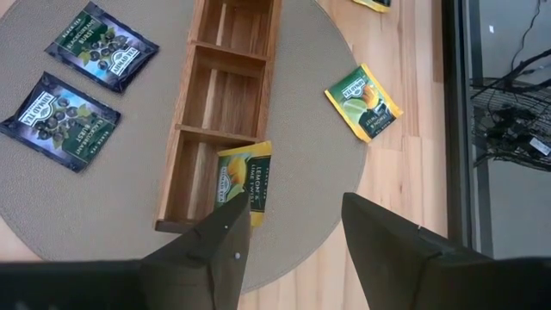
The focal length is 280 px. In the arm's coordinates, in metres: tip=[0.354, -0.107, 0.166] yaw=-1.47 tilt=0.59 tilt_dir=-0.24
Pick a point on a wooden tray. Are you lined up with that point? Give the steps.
Wooden tray: at (219, 112)
Spot straight below the gripper: (258, 206)
Gap right in the image ~ -0.030 m
Gap up in the image ~ 0.093 m
Image right, in the arm's axes = (cos(yaw), sin(yaw)) = (cos(-1.47), sin(-1.47)) = (0.101, -0.995)
Image up, in the arm's axes = (-sin(yaw), cos(yaw)) = (0.995, 0.101)
Move = gap right * image right + gap up * image up = -0.030 * (0.101, -0.995) + 0.093 * (0.995, 0.101) = (0.090, 0.039) m
Target = tip + move = (0.354, -0.107) + (0.090, 0.039) = (0.444, -0.068) m
Length of the move = sqrt(0.090**2 + 0.039**2) = 0.098 m
Lined up (within 0.02 m)? 0.098 >= 0.02, so no
